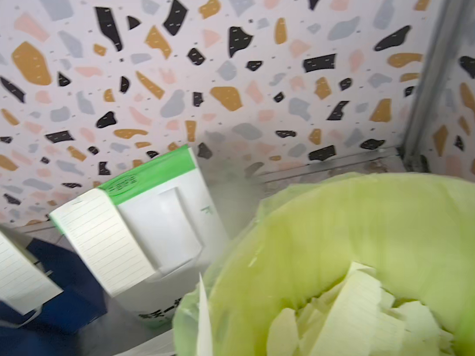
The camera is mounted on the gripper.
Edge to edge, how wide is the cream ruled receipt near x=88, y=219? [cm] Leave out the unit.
7.0
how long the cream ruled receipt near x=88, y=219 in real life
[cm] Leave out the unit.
13.3
